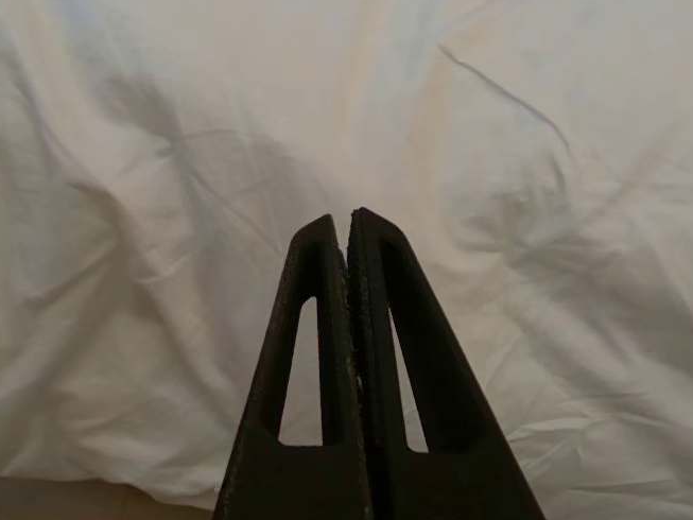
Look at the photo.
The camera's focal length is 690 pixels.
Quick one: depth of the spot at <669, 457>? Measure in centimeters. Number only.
40.6
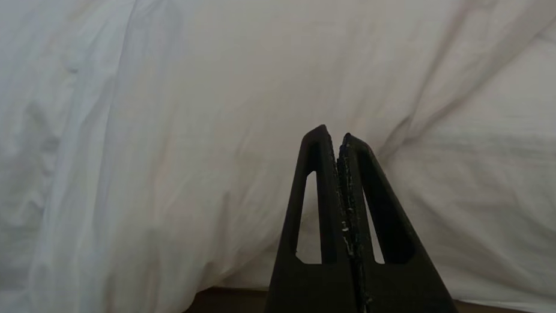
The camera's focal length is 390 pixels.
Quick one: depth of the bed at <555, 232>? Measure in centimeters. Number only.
33.2
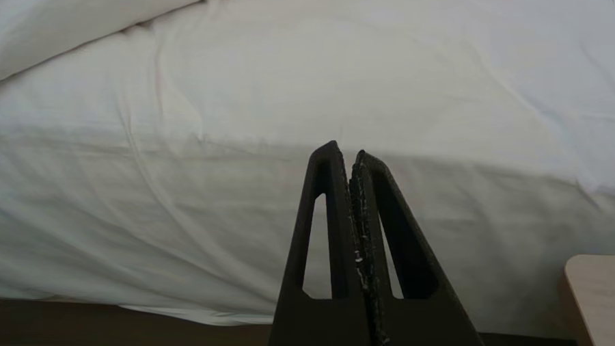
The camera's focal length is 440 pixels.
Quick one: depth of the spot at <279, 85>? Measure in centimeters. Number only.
37.4
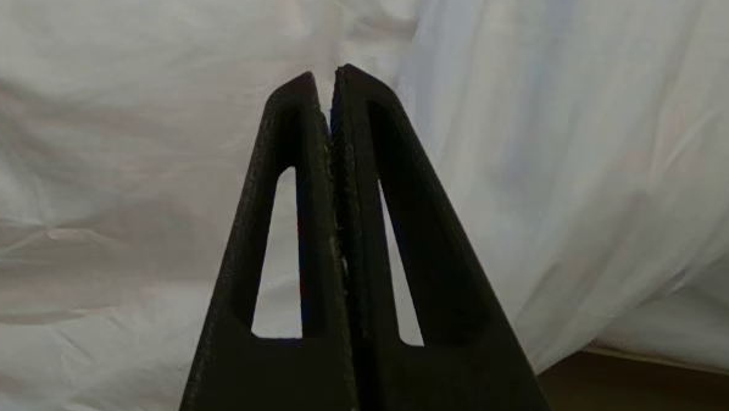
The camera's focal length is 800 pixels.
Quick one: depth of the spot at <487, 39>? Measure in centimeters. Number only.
36.4
